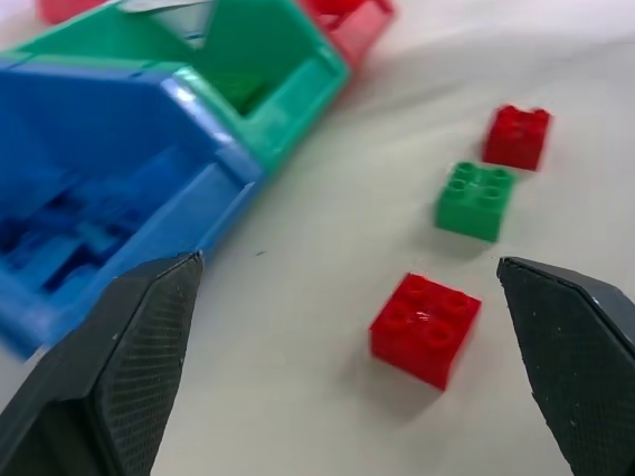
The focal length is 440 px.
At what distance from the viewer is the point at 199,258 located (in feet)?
0.322

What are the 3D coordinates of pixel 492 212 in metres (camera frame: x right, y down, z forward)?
(0.080, -0.011, 0.200)

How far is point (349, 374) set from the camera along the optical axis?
0.170 meters

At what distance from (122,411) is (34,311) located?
100 millimetres

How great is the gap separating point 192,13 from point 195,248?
20.7 centimetres

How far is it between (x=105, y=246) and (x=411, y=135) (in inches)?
7.43

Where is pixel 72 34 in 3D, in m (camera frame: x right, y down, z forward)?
(-0.154, -0.128, 0.276)

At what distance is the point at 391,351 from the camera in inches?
6.41

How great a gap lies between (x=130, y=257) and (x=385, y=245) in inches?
4.58

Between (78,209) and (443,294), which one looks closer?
(443,294)

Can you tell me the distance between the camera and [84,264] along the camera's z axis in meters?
0.205

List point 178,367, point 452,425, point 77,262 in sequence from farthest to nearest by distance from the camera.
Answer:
point 77,262
point 452,425
point 178,367

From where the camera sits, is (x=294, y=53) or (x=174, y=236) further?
(x=294, y=53)

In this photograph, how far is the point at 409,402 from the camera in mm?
159

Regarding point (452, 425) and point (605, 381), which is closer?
point (605, 381)

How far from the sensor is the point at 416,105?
1.006 ft

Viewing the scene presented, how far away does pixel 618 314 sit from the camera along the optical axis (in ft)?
0.222

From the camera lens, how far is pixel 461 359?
0.168 meters

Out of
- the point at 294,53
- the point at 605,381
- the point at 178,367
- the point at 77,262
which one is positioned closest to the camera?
the point at 605,381

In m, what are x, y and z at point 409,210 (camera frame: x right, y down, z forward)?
(0.049, -0.014, 0.233)

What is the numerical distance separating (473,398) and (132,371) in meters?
0.129

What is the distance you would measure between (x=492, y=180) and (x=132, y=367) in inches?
7.44

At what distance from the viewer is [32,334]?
14.5 cm
